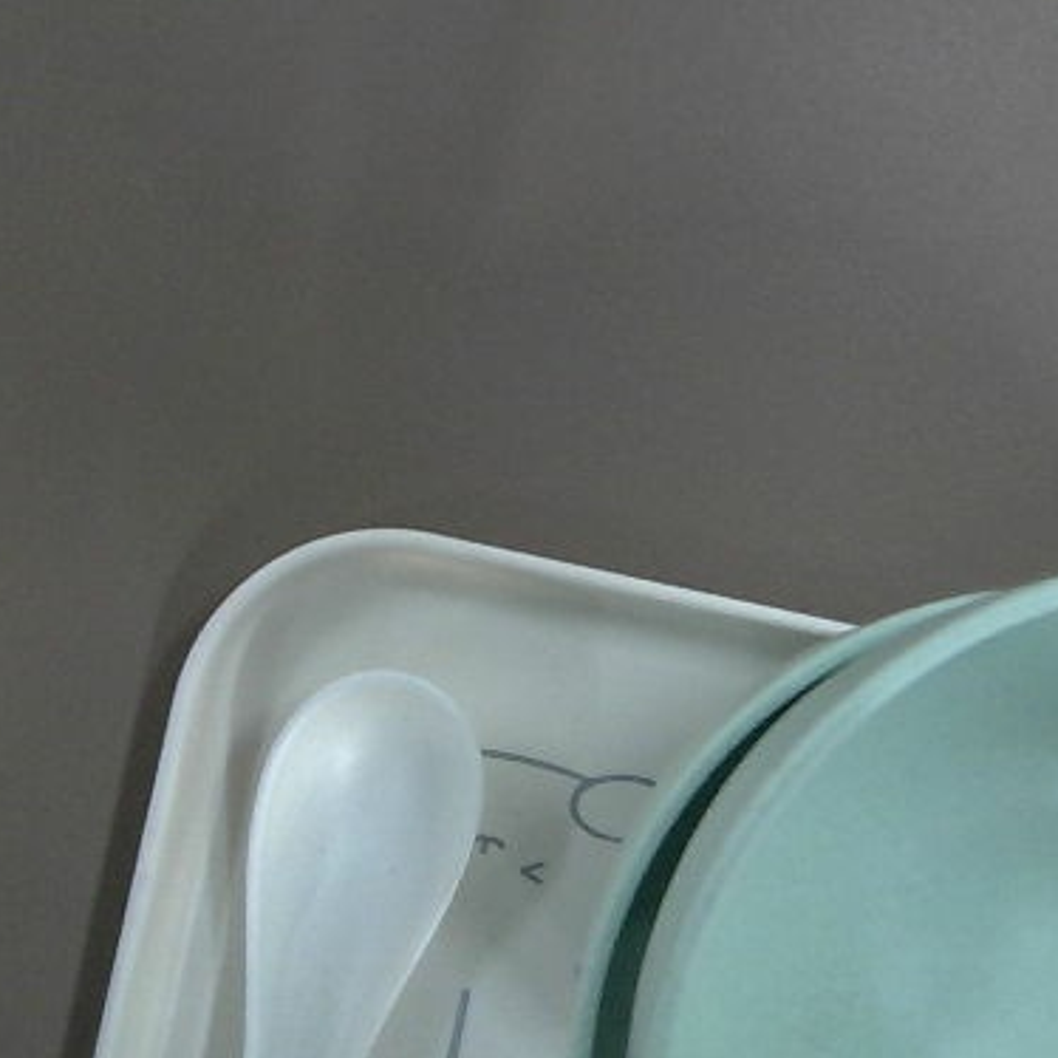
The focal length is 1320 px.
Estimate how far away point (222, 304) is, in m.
0.23
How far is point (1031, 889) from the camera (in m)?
0.20
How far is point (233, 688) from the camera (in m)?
0.22
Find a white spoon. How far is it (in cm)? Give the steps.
Pixel: (363, 824)
Edges: (247, 880), (446, 902)
Span in the image = sqrt((446 - 247)^2 + (902 - 880)^2) = 200 px
Actual span ≈ 3.3 cm
Distance = focal length * actual span / span in the image = 1320 * 3.3 / 200 = 21.8 cm
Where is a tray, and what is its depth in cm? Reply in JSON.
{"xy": [595, 680], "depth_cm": 23.2}
